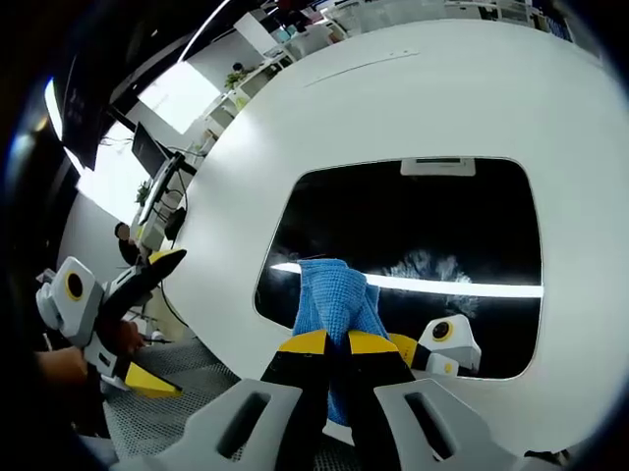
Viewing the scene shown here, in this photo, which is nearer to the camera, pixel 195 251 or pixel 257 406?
pixel 257 406

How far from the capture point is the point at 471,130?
5.60 inches

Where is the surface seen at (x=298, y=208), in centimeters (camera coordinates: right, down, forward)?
(-2.7, -3.0, 20.6)

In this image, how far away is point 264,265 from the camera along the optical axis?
19.8cm

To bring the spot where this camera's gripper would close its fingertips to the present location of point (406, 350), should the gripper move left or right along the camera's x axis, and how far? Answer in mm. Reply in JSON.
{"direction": "right", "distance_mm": 37}

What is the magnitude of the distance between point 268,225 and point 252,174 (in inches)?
5.43

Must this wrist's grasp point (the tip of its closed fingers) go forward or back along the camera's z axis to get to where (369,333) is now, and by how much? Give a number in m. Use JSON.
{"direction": "back", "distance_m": 0.026}

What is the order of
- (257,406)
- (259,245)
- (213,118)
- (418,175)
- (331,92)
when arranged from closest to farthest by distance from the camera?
(257,406), (418,175), (259,245), (331,92), (213,118)

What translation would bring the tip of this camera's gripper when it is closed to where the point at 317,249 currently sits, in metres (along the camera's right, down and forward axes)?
(-0.017, -0.046, 0.043)

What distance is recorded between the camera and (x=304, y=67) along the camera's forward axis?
1.952 ft

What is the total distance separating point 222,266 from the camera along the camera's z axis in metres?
0.247

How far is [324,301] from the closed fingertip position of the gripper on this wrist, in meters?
0.033

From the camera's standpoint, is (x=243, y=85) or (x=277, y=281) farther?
(x=243, y=85)

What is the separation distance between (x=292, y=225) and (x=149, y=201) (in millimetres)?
862

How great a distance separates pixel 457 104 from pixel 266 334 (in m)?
0.315

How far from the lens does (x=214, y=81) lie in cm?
325.0

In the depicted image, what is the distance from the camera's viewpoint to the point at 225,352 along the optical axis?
18.2 centimetres

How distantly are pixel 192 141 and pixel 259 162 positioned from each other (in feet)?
15.441

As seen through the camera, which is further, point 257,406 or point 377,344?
point 377,344

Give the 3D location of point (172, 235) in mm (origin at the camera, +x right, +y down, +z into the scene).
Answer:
(-414, -9, 449)

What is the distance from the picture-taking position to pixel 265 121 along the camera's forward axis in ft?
1.386

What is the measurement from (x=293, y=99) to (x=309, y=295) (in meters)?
0.468

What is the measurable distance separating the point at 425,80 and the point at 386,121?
0.117 meters

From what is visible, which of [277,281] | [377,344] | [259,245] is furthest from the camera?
[259,245]

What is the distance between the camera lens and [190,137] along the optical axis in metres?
3.446

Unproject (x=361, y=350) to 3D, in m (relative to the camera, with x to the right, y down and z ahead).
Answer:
(0.016, 0.050, 0.081)

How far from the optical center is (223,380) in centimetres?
17.2
